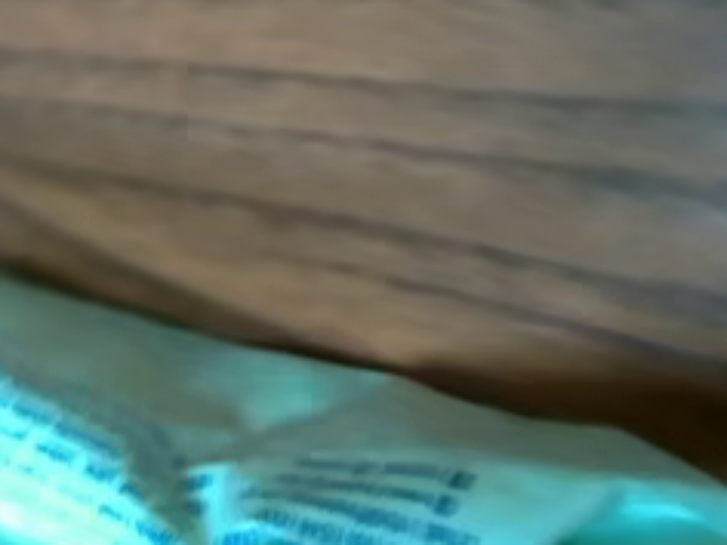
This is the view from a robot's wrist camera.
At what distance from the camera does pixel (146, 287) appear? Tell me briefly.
Looking through the camera, pixel (146, 287) is about 123 mm away.
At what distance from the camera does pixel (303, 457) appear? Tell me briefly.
Looking through the camera, pixel (303, 457) is about 90 mm away.
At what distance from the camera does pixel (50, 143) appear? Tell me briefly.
Looking through the camera, pixel (50, 143) is about 127 mm away.
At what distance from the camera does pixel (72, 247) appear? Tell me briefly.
Looking through the camera, pixel (72, 247) is about 129 mm away.
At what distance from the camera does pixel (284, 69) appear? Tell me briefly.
Looking through the camera, pixel (284, 69) is about 102 mm away.
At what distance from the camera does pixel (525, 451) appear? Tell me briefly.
Looking through the camera, pixel (525, 451) is about 89 mm away.
